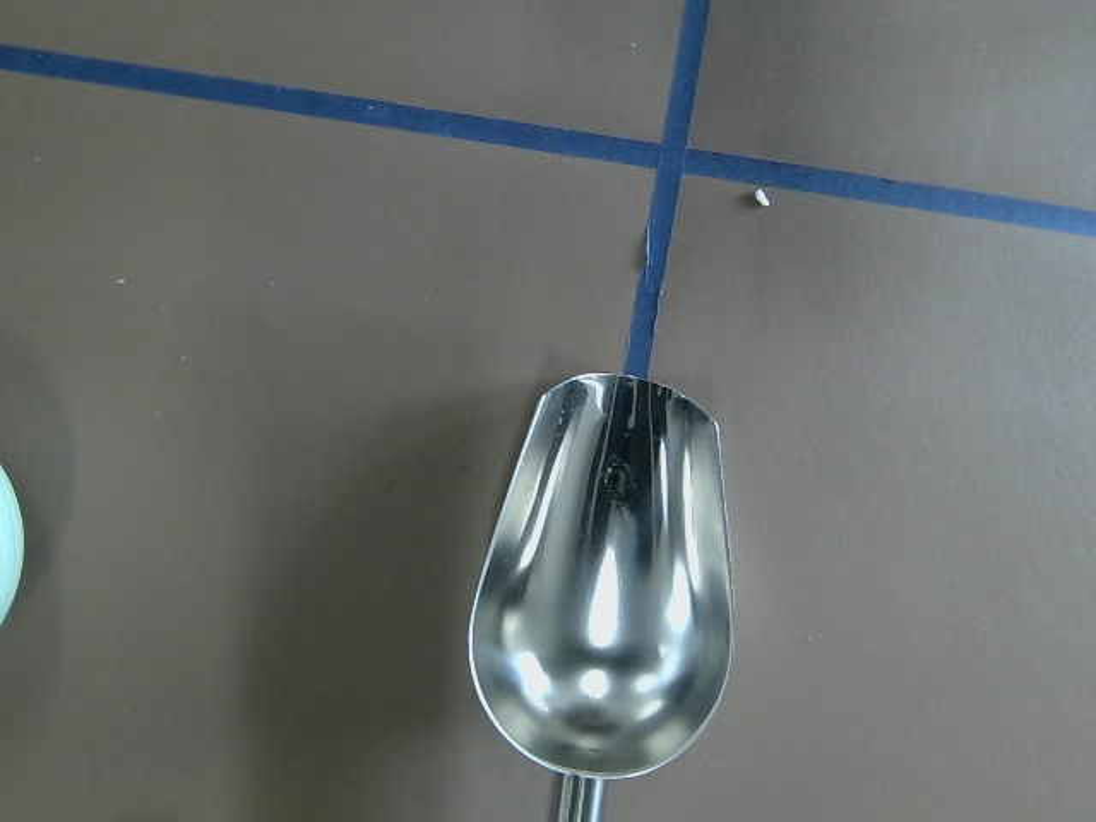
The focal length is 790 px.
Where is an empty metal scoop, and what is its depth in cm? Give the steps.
Pixel: (607, 600)
Opposite edges: (475, 597), (732, 597)
Apparent span = 732 - 475 = 257 px
Actual span ~ 9.8 cm
Depth = focal length * actual span / apparent span = 790 * 9.8 / 257 = 30.1 cm
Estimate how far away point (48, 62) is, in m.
0.32
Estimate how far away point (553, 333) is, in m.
0.32
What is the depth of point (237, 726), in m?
0.33
